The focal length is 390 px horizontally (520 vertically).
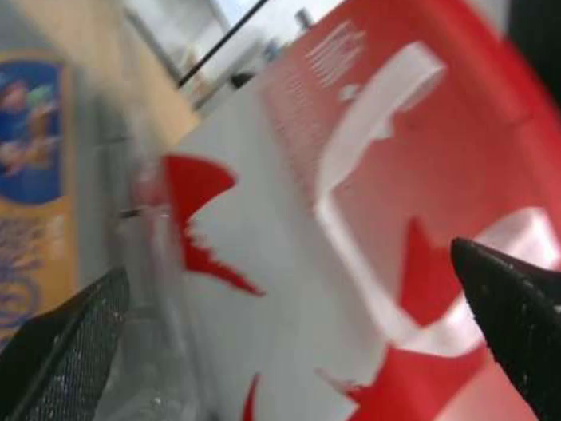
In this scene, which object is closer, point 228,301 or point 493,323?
point 493,323

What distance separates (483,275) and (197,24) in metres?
3.060

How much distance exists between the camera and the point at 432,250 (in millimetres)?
246

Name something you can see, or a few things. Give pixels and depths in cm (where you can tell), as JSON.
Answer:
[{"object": "takeout bag", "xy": [391, 179], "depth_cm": 26.0}, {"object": "lid", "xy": [7, 204]}]

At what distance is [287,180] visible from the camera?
0.294 meters

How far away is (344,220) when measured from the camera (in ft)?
0.882

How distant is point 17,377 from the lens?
0.233ft

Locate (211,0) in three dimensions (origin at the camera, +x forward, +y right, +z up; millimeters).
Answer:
(2675, -485, 1083)

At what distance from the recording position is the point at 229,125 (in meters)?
0.324

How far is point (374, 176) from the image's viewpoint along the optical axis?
0.264 metres

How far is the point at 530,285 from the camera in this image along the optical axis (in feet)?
0.293

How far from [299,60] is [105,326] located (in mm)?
250

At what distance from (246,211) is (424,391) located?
0.521ft

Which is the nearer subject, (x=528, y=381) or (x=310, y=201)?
(x=528, y=381)

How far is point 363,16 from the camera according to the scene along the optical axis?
0.984 ft

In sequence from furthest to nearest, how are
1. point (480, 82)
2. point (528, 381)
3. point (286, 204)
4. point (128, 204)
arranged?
point (128, 204)
point (286, 204)
point (480, 82)
point (528, 381)

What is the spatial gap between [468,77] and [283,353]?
185 millimetres

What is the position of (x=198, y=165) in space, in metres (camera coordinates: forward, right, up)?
(0.326, -0.070, 0.028)
